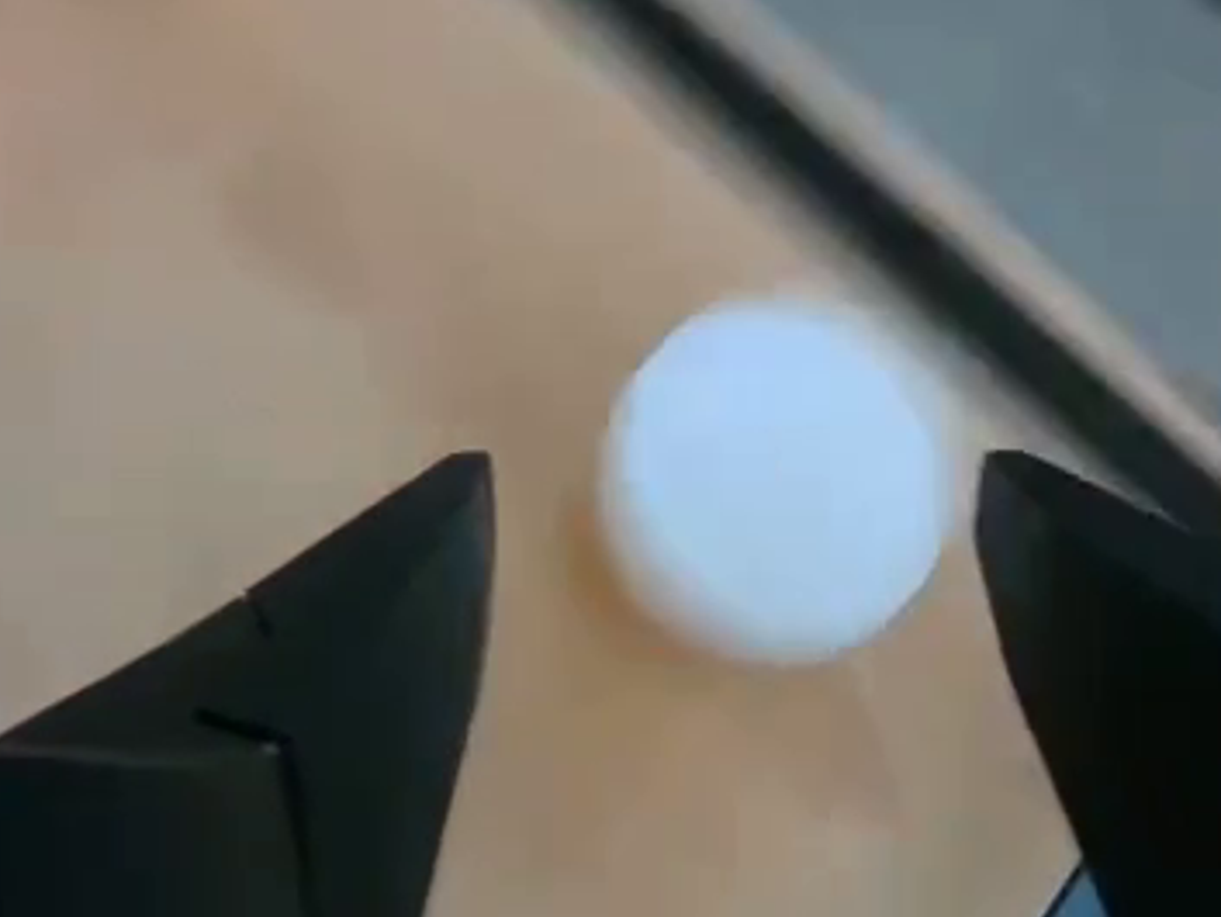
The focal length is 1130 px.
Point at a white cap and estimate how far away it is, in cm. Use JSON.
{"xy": [776, 455], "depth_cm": 14.2}
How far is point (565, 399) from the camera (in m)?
0.21
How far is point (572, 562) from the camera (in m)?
0.20
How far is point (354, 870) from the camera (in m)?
0.07
